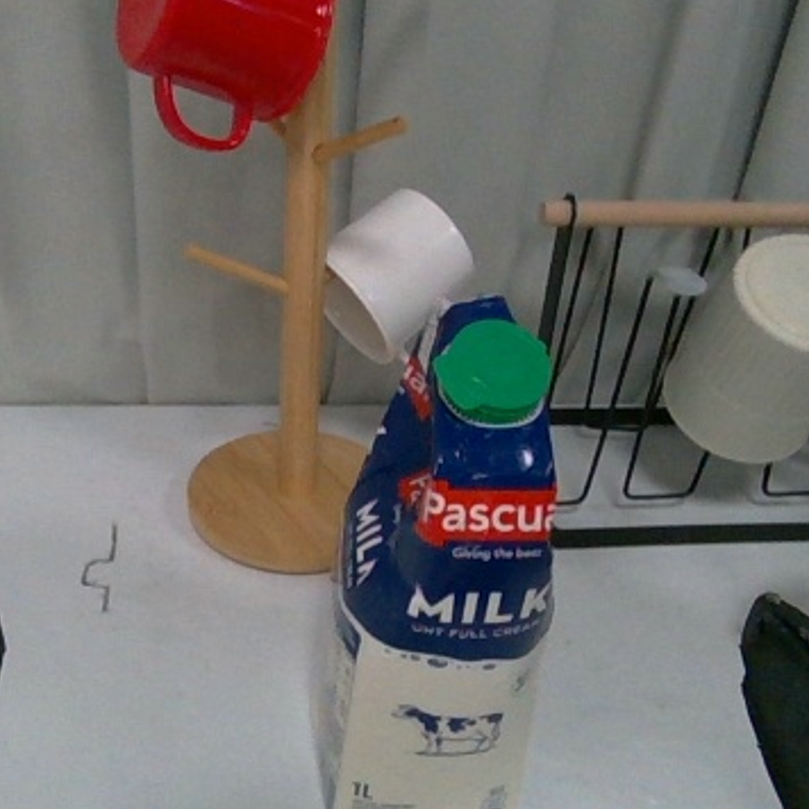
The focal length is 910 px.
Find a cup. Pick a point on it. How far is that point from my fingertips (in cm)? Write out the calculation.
Where the fingertips would meet: pixel (353, 600), depth ≈ 10.2 cm
Cup: pixel (401, 257), depth ≈ 46.0 cm
Ahead = object depth − fingertip depth = 46.0 − 10.2 = 35.8 cm
Right of the fingertips ≈ 5.6 cm
Down from the fingertips ≈ -9.8 cm
Straight-line distance = √(ahead² + right² + down²) = √(35.8² + 5.6² + (-9.8)²) = 37.5 cm
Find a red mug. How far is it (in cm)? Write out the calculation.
Position in the image: (223, 10)
Edges: (119, 3), (316, 66)
Size in pixels = √((316 − 119)² + (66 − 3)²) = 207 px
Real size ≈ 8.7 cm
Depth = focal length × real size / size in pixels = 910 × 8.7 / 207 = 38.2 cm
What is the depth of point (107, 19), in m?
0.472
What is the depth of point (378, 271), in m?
0.456
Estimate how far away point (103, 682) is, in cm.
42.1
